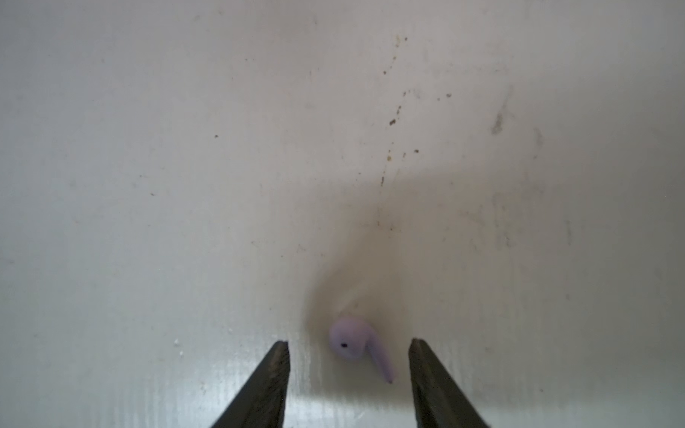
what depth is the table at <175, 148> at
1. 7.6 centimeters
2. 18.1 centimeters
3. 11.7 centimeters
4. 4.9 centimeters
3.
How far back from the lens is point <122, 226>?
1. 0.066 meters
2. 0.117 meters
2.
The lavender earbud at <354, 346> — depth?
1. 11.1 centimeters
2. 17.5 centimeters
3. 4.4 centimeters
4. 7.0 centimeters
1.
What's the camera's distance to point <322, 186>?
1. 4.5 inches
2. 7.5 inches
1.
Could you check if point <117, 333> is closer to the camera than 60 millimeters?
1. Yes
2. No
2.
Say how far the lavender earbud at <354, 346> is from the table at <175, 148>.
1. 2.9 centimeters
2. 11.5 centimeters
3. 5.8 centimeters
2.
